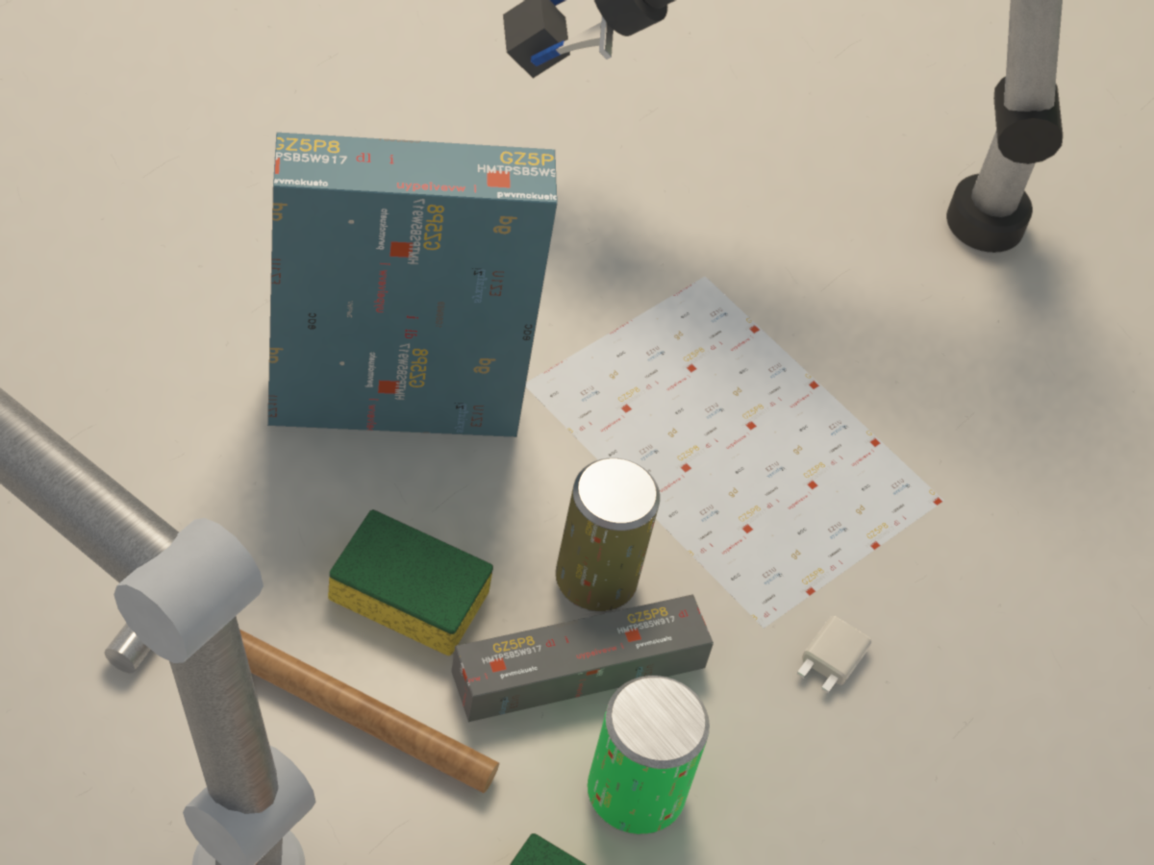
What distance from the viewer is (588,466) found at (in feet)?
5.477

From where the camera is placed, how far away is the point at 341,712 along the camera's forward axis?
1.634 m

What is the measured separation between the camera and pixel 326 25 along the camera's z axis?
6.858 ft

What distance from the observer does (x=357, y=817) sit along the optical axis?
1.605 meters

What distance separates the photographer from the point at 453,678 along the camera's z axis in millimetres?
1685

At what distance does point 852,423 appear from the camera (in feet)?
6.172

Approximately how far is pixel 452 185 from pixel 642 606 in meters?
0.355

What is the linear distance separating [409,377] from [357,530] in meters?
0.134

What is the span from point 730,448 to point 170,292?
0.489 meters

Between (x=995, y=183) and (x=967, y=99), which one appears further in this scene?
(x=967, y=99)

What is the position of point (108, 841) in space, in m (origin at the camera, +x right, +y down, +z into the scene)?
(-0.331, 0.289, 1.570)

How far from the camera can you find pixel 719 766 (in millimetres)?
1668

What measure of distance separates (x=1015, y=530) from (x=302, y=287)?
0.622 meters

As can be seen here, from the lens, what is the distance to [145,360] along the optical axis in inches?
71.97

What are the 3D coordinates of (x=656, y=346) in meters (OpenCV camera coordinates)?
(0.068, -0.074, 1.905)

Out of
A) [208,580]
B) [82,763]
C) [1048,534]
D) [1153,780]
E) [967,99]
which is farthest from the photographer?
[967,99]

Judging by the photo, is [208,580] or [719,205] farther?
[719,205]
